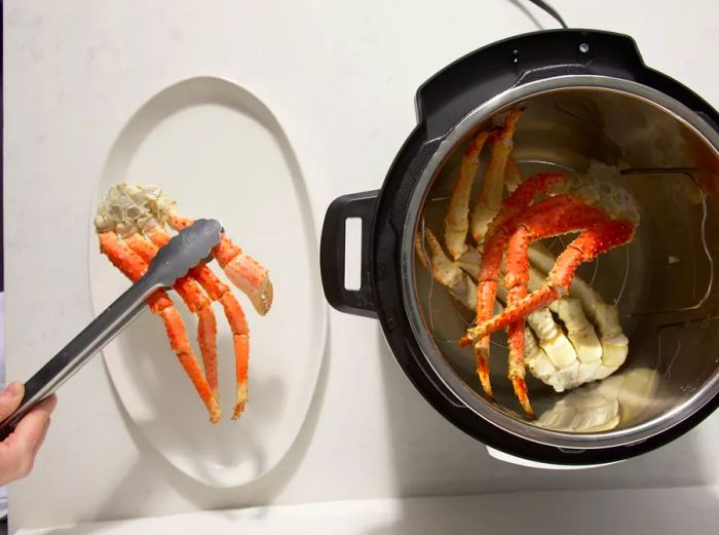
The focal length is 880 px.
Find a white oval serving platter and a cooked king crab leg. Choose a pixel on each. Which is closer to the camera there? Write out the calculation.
White oval serving platter: at (268, 228), depth ~ 77.2 cm
Cooked king crab leg: at (236, 265), depth ~ 69.9 cm
Depths: 69.9 < 77.2
Answer: cooked king crab leg
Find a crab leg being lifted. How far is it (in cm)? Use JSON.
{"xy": [166, 315], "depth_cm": 70.0}
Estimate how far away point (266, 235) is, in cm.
77.2
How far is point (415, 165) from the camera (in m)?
0.602
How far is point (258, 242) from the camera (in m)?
0.772
